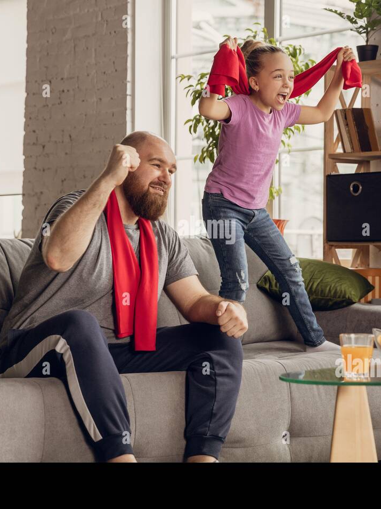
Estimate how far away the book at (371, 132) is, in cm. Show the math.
Edges: (366, 107), (375, 151)
True size ≈ 21.1 cm
Size in pixels = sqrt((375 - 366)^2 + (151 - 107)^2) = 45 px
Focal length ≈ 860 px
Distance from the camera = focal length * true size / size in pixels = 860 * 21.1 / 45 = 403.2 cm
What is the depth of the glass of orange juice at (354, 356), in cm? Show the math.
Edges: (356, 333), (356, 379)
True size ≈ 10.1 cm
Size in pixels = 379 - 333 = 46 px
Distance from the camera = focal length * true size / size in pixels = 860 * 10.1 / 46 = 188.8 cm
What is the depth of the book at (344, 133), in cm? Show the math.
Edges: (340, 109), (347, 152)
True size ≈ 21.2 cm
Size in pixels = sqrt((347 - 340)^2 + (152 - 109)^2) = 44 px
Distance from the camera = focal length * true size / size in pixels = 860 * 21.2 / 44 = 414.4 cm
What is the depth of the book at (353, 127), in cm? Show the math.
Edges: (348, 108), (356, 152)
True size ≈ 21.3 cm
Size in pixels = sqrt((356 - 348)^2 + (152 - 108)^2) = 45 px
Distance from the camera = focal length * true size / size in pixels = 860 * 21.3 / 45 = 407.1 cm
